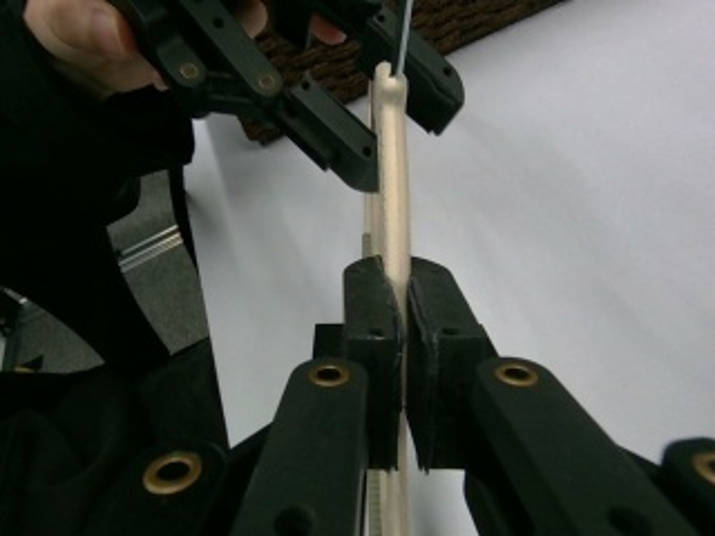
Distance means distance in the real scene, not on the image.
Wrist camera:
| pixel (430, 387) / pixel (378, 371) distance | 1 centimeter |
| closest to lens, pixel (497, 150) or pixel (430, 387) | pixel (430, 387) |
| 3D distance between pixel (289, 164) and pixel (251, 249) | 8 centimeters |
| pixel (289, 164) z-depth | 35 centimeters |
| estimated depth of pixel (526, 487) | 6 centimeters |
| distance from camera to pixel (595, 43) | 33 centimeters |
| distance from camera to pixel (251, 249) | 30 centimeters |
